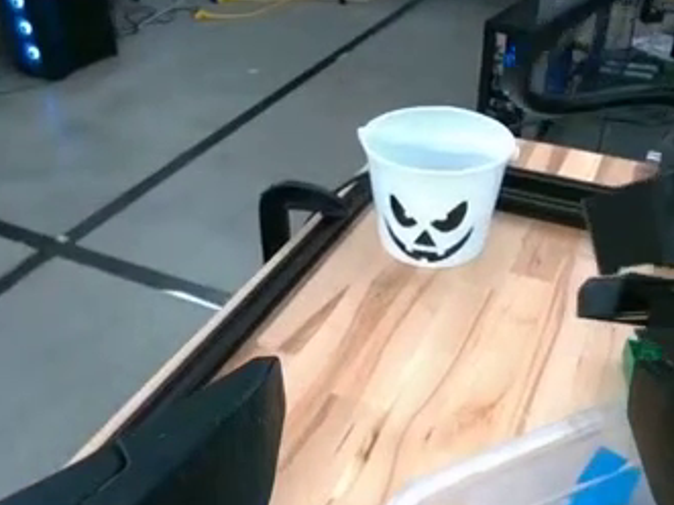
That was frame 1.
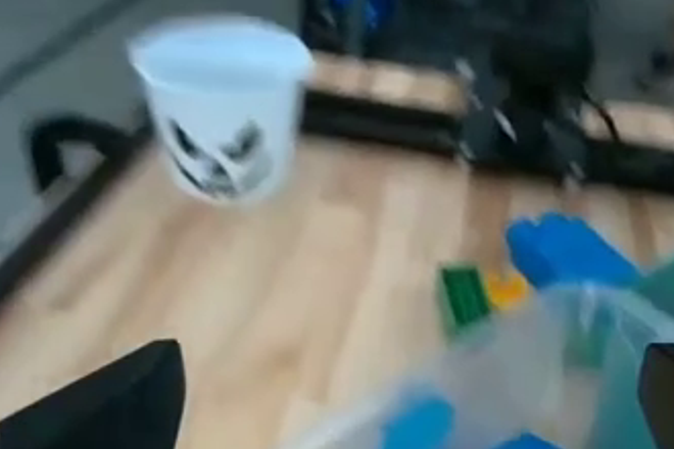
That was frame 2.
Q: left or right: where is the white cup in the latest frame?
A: Left.
